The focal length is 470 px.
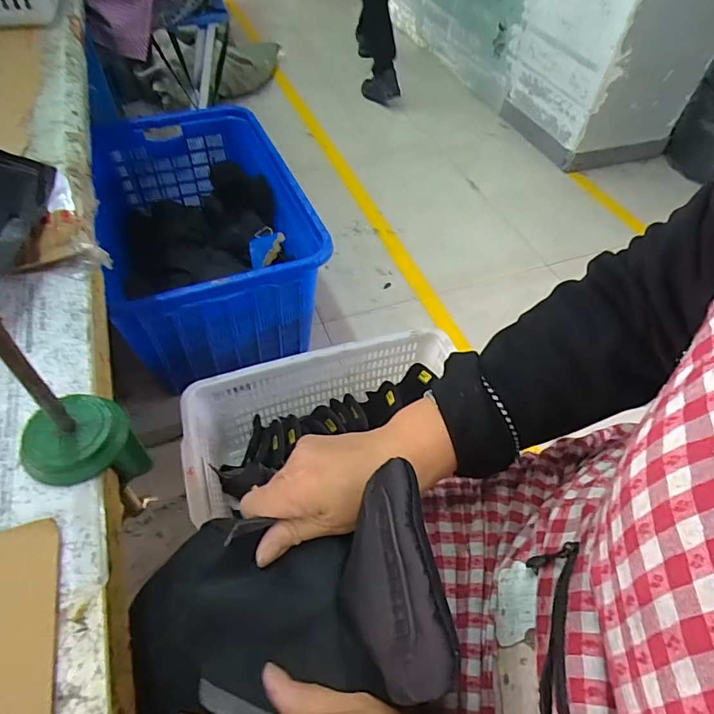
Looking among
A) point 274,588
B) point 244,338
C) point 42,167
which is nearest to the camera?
point 274,588

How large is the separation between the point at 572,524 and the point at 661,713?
0.435 ft

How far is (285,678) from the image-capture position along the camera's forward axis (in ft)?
0.914

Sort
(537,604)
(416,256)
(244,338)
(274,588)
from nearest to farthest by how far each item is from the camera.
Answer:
1. (537,604)
2. (274,588)
3. (244,338)
4. (416,256)

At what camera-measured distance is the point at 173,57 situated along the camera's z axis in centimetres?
198.0

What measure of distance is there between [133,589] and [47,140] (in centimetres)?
82.7

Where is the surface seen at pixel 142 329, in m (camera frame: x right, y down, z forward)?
(-0.429, -0.056, 0.937)

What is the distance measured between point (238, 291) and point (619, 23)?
1637 mm

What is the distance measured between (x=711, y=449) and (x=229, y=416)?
974 mm

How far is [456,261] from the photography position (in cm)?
161.2

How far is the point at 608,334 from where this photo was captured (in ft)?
1.056

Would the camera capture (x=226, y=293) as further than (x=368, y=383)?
No

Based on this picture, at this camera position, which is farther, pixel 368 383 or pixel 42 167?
pixel 368 383

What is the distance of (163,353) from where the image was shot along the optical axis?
1.016m

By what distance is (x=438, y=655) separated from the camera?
0.194 meters

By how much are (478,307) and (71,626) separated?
1.287 metres

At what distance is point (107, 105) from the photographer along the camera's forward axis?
1309mm

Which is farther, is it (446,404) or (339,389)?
(339,389)

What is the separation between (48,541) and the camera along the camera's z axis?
0.263 m

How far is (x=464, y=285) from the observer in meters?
1.512

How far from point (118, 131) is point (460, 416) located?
4.670 feet

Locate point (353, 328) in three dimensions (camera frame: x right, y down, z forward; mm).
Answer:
(-11, -87, 1432)

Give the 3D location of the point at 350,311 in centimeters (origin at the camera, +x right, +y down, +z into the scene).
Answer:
(-1.9, -14.1, 143.7)
